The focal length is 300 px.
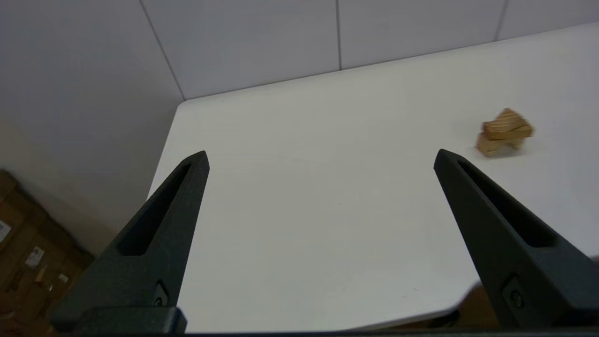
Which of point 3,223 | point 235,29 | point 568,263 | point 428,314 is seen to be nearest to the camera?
point 568,263

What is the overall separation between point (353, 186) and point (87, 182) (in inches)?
33.82

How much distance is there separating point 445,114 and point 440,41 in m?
0.28

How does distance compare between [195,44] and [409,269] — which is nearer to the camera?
[409,269]

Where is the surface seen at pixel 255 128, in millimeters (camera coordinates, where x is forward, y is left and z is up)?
(618, 99, 92)

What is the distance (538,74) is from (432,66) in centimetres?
21.2

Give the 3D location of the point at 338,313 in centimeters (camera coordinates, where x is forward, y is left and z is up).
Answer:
(33.4, -3.8, -15.7)

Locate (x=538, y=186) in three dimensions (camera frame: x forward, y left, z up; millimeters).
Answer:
(424, -333, -19)

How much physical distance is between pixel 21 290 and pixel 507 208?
124.4cm

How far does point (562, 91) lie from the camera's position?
577 mm

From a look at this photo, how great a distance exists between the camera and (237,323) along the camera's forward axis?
1.118 feet

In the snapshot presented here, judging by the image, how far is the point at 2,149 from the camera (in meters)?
0.81

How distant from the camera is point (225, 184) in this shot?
0.51 meters

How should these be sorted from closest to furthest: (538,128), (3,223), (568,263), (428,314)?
(568,263)
(428,314)
(538,128)
(3,223)

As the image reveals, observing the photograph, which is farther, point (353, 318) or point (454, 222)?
point (454, 222)

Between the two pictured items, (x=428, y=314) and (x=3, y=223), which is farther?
(x=3, y=223)

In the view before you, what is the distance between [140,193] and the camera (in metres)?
0.97

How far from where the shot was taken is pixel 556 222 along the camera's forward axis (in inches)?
14.96

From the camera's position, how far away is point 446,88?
634 mm

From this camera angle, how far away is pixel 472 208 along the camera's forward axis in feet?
0.32

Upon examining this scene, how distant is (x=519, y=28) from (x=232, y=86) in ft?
2.38

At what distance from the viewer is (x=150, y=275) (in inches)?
2.81

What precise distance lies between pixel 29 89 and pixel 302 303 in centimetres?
80.6
